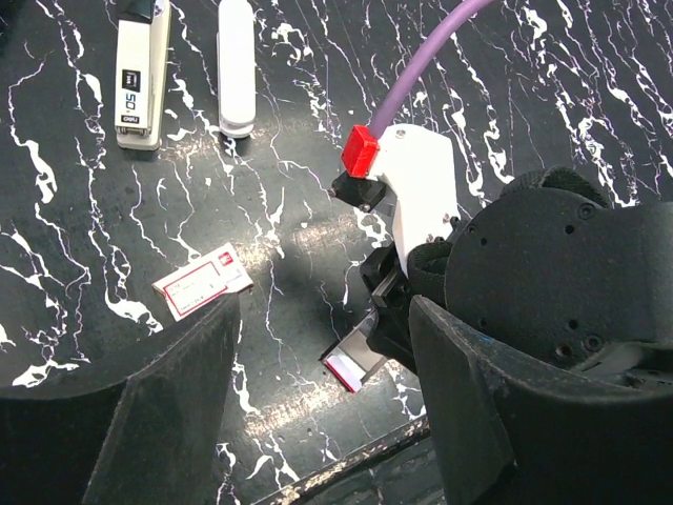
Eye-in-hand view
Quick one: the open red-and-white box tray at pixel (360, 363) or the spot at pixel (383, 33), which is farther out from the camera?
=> spot at pixel (383, 33)
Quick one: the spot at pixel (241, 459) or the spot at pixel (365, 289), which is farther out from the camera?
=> spot at pixel (365, 289)
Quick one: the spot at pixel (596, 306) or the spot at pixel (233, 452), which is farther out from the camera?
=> spot at pixel (233, 452)
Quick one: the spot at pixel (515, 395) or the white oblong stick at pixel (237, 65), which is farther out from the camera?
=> white oblong stick at pixel (237, 65)
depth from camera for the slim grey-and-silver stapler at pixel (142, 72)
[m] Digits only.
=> 0.312
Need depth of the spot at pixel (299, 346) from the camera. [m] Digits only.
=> 0.349
